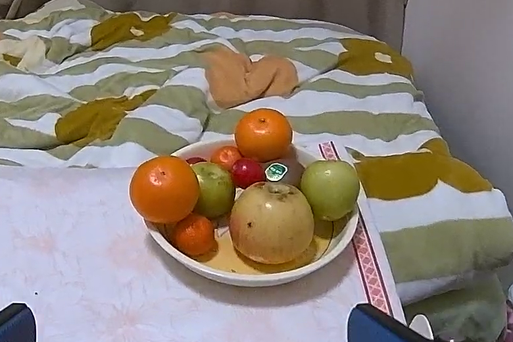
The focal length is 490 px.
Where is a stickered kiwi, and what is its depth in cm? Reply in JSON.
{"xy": [280, 171], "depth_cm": 45.8}
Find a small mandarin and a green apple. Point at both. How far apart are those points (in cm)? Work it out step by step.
Small mandarin: at (195, 233), depth ≈ 41.7 cm
Green apple: at (330, 189), depth ≈ 41.5 cm
Offset across the image ≈ 12.4 cm
Depth offset = 41.7 − 41.5 = 0.2 cm
Total distance = √(offset across the image² + depth offset²) = √(12.4² + 0.2²) = 12.4 cm
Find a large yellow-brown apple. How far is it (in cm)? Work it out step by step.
Pixel: (271, 223)
Opposite edges: (229, 228), (316, 224)
Size in pixels = √((316 − 229)² + (228 − 224)²) = 87 px
True size ≈ 7.4 cm
Depth = focal length × true size ÷ size in pixels = 490 × 7.4 ÷ 87 = 41.7 cm
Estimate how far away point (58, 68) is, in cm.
118.7
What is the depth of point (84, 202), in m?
0.499
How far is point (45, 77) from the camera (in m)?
1.114
